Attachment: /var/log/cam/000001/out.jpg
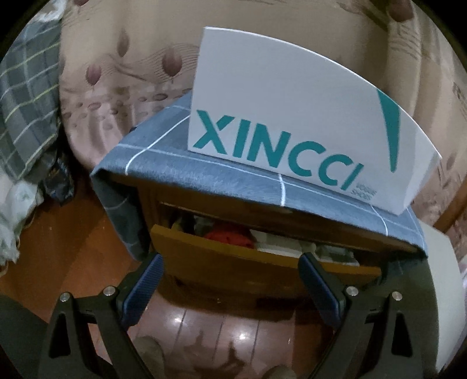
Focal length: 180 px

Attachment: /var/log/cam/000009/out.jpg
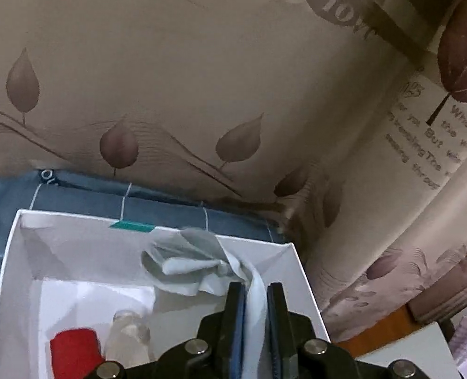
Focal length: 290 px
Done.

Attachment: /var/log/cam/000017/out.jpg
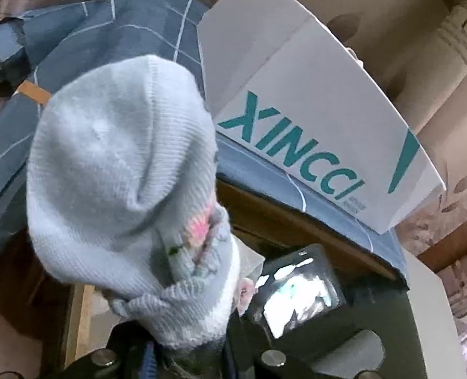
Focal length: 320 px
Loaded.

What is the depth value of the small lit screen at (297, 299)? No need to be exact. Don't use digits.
Twenty-two centimetres
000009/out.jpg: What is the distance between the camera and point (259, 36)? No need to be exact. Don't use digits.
Twenty-five centimetres
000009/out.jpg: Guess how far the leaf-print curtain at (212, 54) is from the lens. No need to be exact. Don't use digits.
Twenty-seven centimetres
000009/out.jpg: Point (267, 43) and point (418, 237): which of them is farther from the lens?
Point (418, 237)
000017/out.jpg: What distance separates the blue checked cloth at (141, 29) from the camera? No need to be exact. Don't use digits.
Twenty-seven centimetres
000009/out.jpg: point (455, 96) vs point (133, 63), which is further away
Point (133, 63)
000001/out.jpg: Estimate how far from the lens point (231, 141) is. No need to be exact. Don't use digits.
Sixteen centimetres
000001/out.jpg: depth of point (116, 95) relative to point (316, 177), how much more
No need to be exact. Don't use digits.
Twenty-one centimetres
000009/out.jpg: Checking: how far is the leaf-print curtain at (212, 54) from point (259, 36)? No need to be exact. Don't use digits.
Five centimetres
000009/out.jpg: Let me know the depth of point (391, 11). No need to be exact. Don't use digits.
Twenty-two centimetres
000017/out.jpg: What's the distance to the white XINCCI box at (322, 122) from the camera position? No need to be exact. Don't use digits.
Twenty-five centimetres
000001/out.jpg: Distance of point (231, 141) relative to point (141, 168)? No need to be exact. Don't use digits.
Eight centimetres
